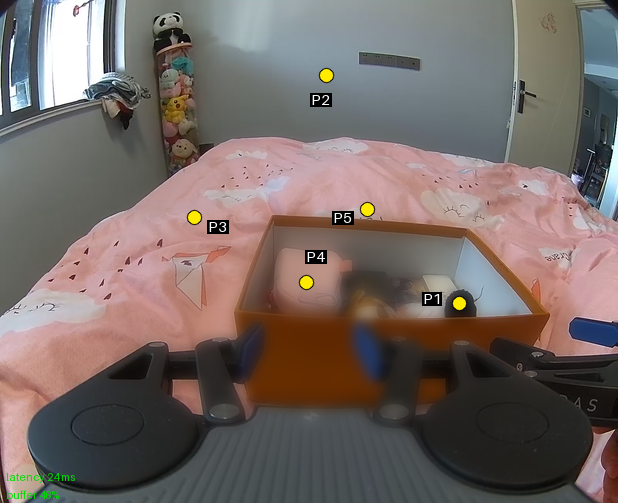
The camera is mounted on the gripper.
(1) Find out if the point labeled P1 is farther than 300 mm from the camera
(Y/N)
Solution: N
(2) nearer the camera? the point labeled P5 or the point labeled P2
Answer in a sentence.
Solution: That would be the point labeled P5.
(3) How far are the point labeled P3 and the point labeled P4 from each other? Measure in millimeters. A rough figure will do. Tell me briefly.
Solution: 298 mm or so.
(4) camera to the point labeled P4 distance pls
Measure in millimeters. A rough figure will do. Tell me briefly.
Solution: Approximately 342 mm.
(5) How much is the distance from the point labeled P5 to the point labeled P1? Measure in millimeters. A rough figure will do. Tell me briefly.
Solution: Roughly 294 mm in a straight line.
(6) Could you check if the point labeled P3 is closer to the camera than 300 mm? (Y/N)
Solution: N
